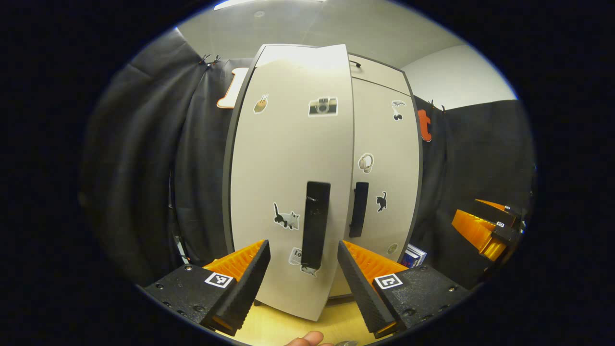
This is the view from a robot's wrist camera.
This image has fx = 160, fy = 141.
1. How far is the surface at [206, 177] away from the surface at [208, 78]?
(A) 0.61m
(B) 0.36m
A
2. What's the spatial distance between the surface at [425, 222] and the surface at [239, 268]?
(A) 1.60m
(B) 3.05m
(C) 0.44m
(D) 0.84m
D
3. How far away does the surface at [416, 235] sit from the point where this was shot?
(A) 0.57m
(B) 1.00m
A
